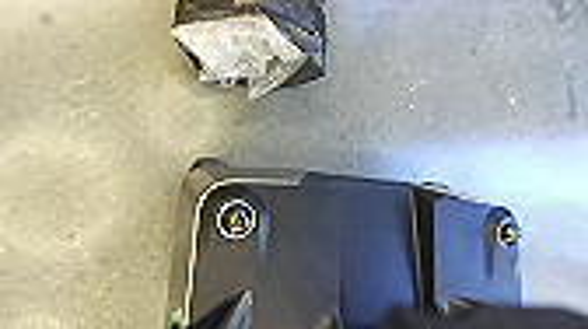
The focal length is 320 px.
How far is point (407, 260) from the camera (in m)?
0.600
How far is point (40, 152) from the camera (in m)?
0.633
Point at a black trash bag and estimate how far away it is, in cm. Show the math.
Pixel: (253, 40)
Endpoints: (187, 49), (323, 49)
Size in the image = 323 - 187 = 136 px
Actual size: about 24.4 cm
Depth = focal length * actual size / size in the image = 320 * 24.4 / 136 = 57.4 cm
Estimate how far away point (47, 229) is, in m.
0.644
